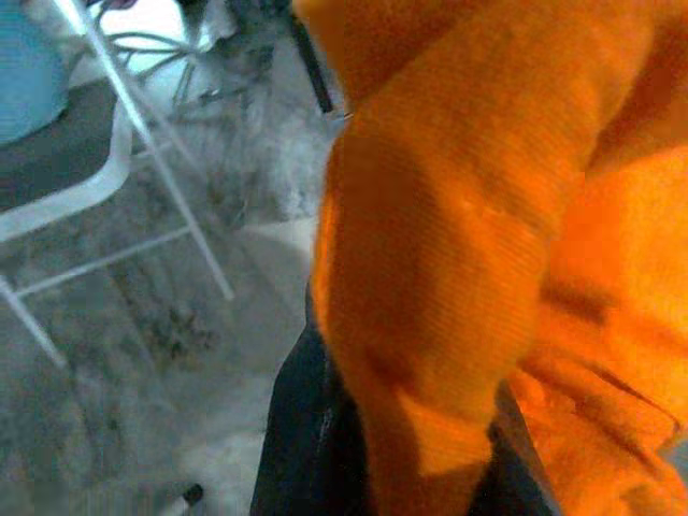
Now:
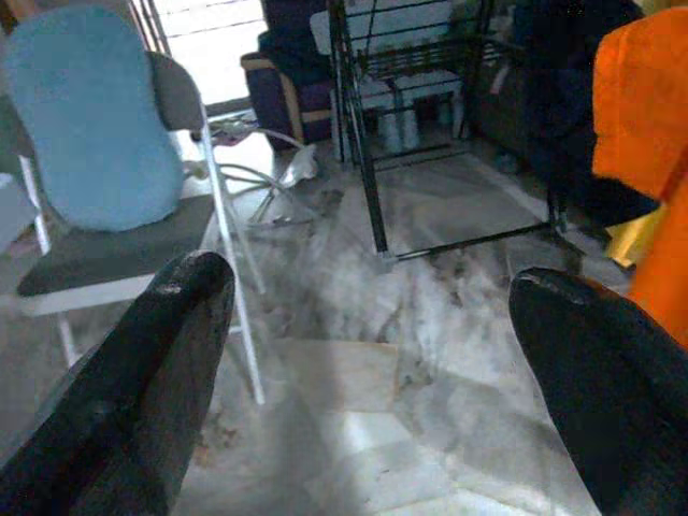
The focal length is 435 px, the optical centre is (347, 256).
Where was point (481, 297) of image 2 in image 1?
hidden
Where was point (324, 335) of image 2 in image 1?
[282, 217]
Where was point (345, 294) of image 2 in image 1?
[296, 167]
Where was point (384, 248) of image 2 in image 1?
[329, 108]
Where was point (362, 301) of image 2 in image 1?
[316, 172]
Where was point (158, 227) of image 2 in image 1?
[54, 131]
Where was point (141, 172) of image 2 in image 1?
[2, 62]
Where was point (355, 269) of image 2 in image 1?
[302, 137]
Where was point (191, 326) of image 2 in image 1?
on the gripper
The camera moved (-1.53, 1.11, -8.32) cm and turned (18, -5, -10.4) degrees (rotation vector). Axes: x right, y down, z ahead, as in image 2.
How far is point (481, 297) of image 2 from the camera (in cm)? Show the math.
In image 1: hidden, so can't triangulate
Estimated depth: about 117.6 cm
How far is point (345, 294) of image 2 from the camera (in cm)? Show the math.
In image 1: (296, 167)
Lens distortion: small
Without the rotation = (296, 167) rotated by (-18, 5, 10.4) degrees = (339, 300)
Shift in x = 339 - 345 = -6 px, too small to triangulate
Estimated depth: about 126.7 cm
